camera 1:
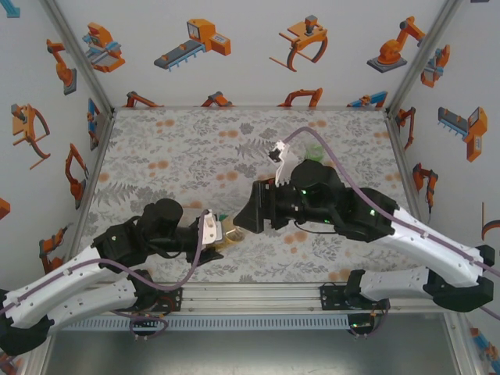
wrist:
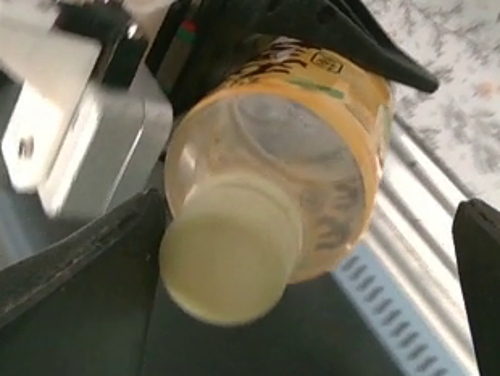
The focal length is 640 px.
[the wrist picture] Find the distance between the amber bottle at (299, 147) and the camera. 17.0 centimetres.
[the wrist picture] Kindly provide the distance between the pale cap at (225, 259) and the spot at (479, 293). 5.4 centimetres.
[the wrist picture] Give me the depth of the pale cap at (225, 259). 14.1 centimetres.
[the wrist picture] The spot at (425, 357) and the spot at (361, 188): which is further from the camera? The spot at (425, 357).
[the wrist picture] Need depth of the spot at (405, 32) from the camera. 50.4 centimetres.
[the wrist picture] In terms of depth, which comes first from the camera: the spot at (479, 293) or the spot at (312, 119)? The spot at (479, 293).
